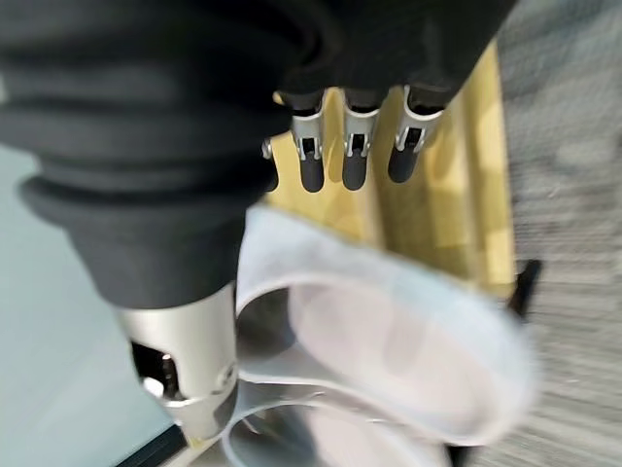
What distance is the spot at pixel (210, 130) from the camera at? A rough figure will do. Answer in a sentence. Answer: It's 5 cm away.
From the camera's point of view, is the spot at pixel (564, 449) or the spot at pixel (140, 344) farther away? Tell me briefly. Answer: Probably the spot at pixel (564, 449).
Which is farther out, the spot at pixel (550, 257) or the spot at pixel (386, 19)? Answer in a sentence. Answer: The spot at pixel (550, 257) is the farther one.
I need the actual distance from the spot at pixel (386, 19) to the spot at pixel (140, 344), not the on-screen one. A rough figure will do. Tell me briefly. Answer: Around 8 cm.
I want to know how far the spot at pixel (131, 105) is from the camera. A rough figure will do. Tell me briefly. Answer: 4 cm or so.
